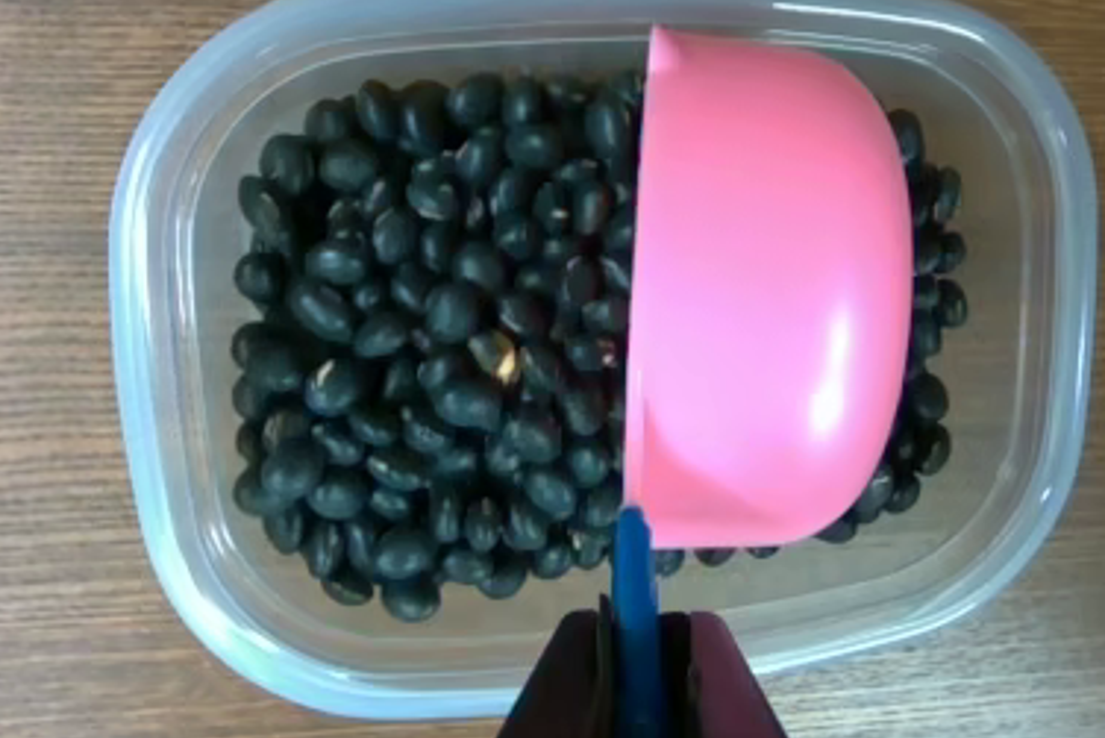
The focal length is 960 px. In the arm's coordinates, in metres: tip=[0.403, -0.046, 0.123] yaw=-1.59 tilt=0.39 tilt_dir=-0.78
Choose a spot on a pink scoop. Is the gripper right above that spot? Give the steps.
Pink scoop: at (768, 298)
Where the gripper would land: (535, 456)
Gap right in the picture ≈ 0.020 m
Gap up in the picture ≈ 0.032 m
Picture right, in the arm's axes = (cos(yaw), sin(yaw)) = (cos(-1.59), sin(-1.59)) = (-0.019, -1.000)
Picture up, in the arm's axes = (-sin(yaw), cos(yaw)) = (1.000, -0.019)
Move = gap right × picture right + gap up × picture up = 0.020 × (-0.019, -1.000) + 0.032 × (1.000, -0.019) = (0.032, -0.021) m
Goal = tip + move = (0.403, -0.046) + (0.032, -0.021) = (0.435, -0.067) m
Length of the move = √(0.032² + (-0.021)²) = 0.038 m
Lined up (within 0.02 m)? 0.038 ≥ 0.02, so no
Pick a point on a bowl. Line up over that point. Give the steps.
Bowl: at (533, 7)
Where the gripper would land: (535, 456)
Gap right in the picture ≈ -0.001 m
Gap up in the picture ≈ 0.071 m
Picture right, in the arm's axes = (cos(yaw), sin(yaw)) = (cos(-1.59), sin(-1.59)) = (-0.019, -1.000)
Picture up, in the arm's axes = (-sin(yaw), cos(yaw)) = (1.000, -0.019)
Move = gap right × picture right + gap up × picture up = -0.001 × (-0.019, -1.000) + 0.071 × (1.000, -0.019) = (0.071, 0.000) m
Goal = tip + move = (0.403, -0.046) + (0.071, 0.000) = (0.474, -0.046) m
Length of the move = √(0.071² + 0.000²) = 0.071 m
Lined up before the move (within 0.02 m)? 0.071 ≥ 0.02, so no
